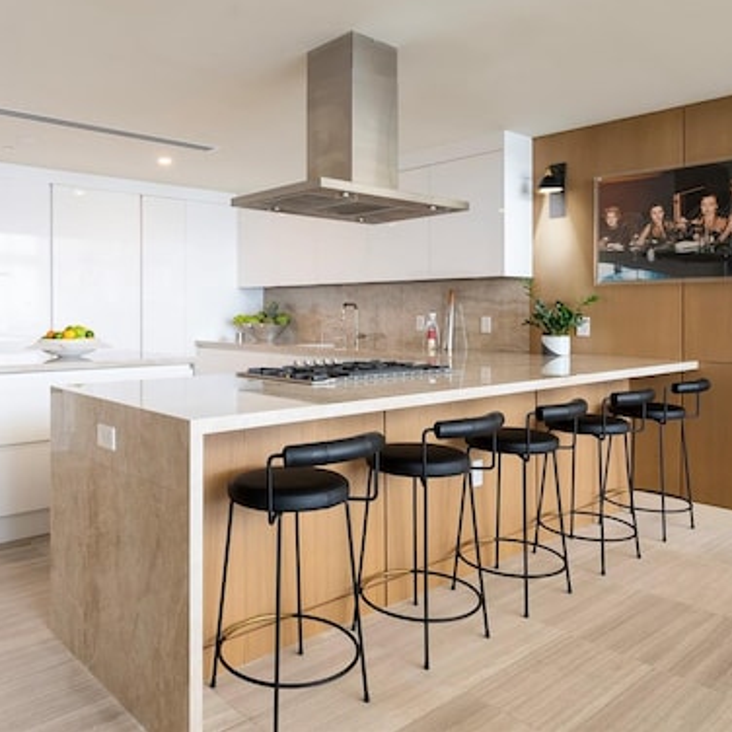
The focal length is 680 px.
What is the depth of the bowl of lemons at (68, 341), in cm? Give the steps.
Edge pixels: (39, 349), (95, 335)
True size ≈ 30.8 cm
Size in the image = √((95 − 39)² + (349 − 335)²) = 58 px
Depth = focal length × true size ÷ size in the image = 680 × 30.8 ÷ 58 = 361.1 cm
